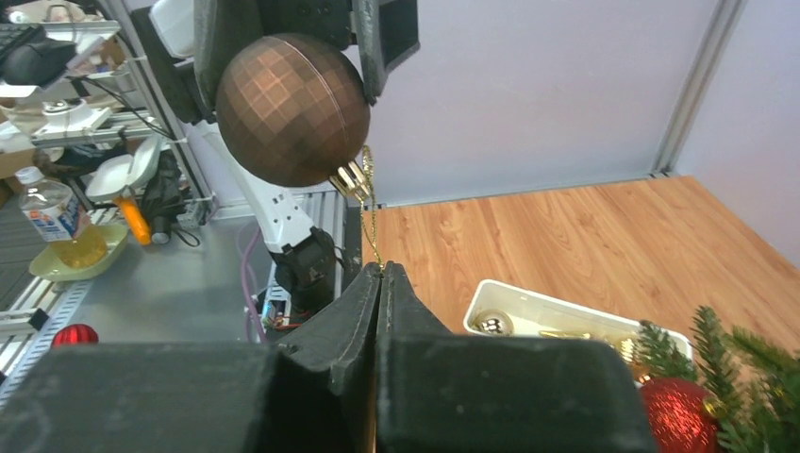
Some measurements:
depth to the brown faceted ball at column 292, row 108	4 inches
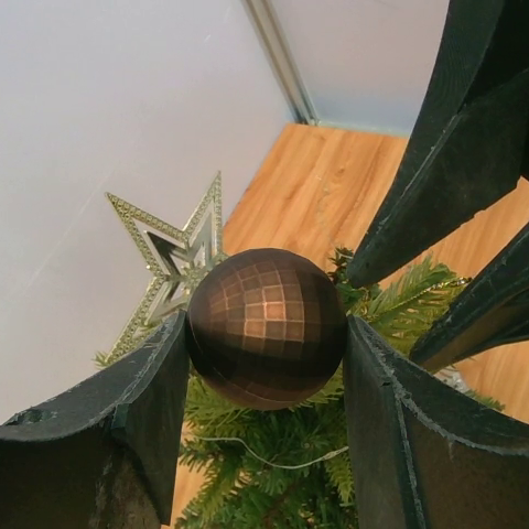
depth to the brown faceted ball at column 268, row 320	5 inches
